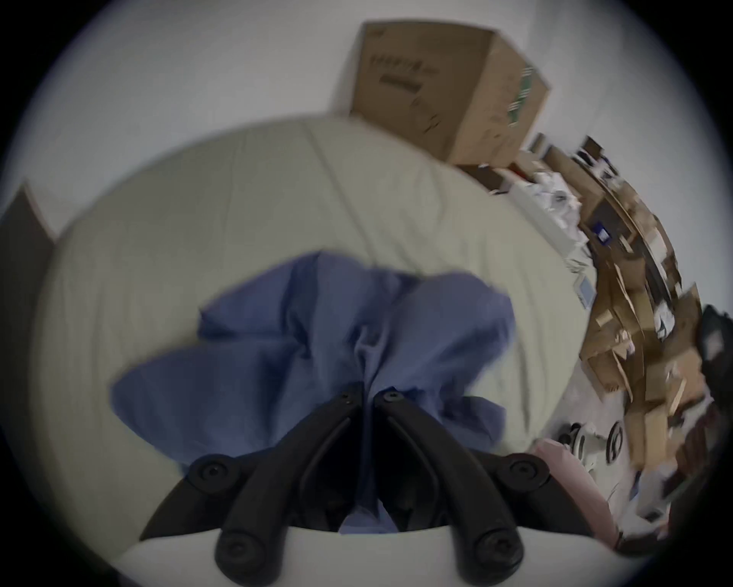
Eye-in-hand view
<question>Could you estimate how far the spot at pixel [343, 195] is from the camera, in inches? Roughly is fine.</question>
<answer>Approximately 13in.</answer>
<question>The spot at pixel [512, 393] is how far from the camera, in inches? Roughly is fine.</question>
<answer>Approximately 9in.</answer>
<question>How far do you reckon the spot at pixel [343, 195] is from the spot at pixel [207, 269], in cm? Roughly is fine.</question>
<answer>Approximately 24cm.</answer>
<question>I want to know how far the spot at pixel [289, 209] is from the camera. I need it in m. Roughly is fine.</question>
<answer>Approximately 0.30m.</answer>
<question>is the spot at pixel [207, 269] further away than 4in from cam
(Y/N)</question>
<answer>Y.</answer>
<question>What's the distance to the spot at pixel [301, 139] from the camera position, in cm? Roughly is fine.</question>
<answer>Approximately 44cm.</answer>
